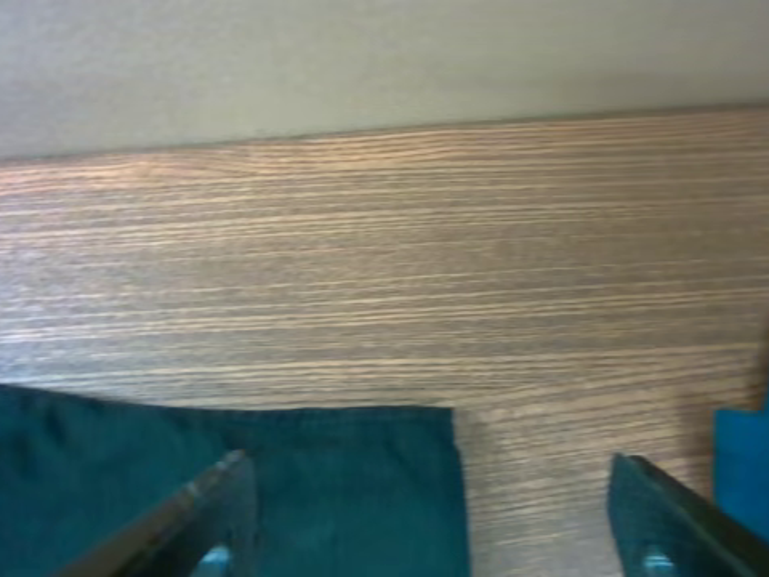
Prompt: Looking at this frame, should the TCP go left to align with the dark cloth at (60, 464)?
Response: yep

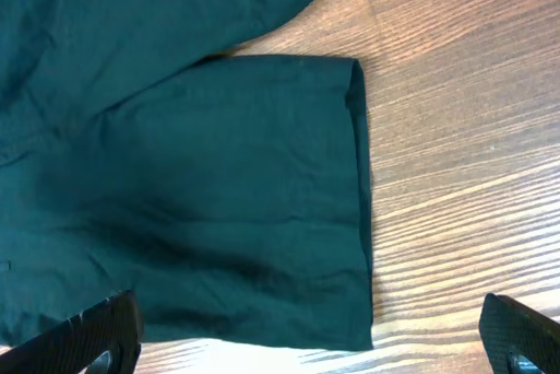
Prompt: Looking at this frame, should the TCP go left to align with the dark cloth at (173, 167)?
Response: yep

